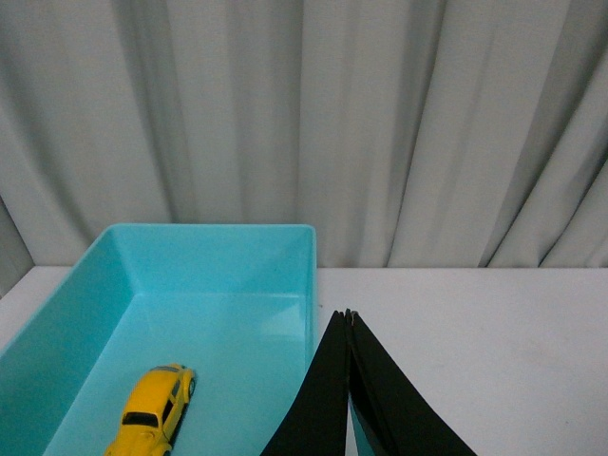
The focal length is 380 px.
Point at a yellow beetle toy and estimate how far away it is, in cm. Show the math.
Position in the image: (152, 412)
Endpoints: (127, 403), (179, 425)
Apparent span = sqrt((179 - 127)**2 + (425 - 403)**2) = 56 px
Real span ~ 4.8 cm
Depth = focal length * real span / apparent span = 380 * 4.8 / 56 = 32.6 cm
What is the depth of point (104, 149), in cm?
41.7
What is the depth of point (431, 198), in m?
0.461
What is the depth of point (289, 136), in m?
0.431
